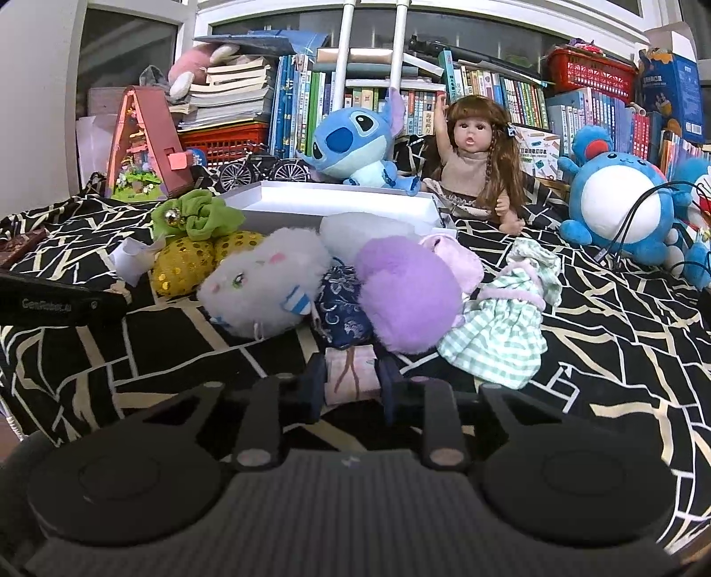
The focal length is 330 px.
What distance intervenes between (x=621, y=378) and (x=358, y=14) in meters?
0.974

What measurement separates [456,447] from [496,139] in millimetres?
541

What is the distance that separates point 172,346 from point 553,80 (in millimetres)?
870

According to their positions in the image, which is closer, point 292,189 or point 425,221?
point 425,221

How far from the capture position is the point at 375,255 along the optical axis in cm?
19.3

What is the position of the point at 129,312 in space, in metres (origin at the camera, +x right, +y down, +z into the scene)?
(-0.167, 0.023, 0.208)

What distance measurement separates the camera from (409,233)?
267mm

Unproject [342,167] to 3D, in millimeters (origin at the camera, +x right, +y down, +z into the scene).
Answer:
(-14, -193, 535)

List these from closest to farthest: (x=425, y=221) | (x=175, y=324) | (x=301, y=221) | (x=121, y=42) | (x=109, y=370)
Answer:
(x=109, y=370)
(x=175, y=324)
(x=301, y=221)
(x=425, y=221)
(x=121, y=42)

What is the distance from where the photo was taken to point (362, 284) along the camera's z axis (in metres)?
0.192

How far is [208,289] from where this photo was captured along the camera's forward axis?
20.2cm

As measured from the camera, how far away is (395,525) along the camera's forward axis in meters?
0.040

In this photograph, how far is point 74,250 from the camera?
30.6 centimetres

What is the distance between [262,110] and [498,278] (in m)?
0.586

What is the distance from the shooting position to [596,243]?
0.439 m

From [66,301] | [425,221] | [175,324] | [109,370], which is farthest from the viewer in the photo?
[425,221]

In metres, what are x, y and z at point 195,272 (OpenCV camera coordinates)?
(-0.119, -0.008, 0.234)

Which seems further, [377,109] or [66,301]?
[377,109]

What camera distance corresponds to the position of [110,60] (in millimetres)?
507

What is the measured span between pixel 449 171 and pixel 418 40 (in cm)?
34.3

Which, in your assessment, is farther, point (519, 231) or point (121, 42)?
point (121, 42)

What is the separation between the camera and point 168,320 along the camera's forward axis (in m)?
0.206

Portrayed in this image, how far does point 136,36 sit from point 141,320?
34.30 inches
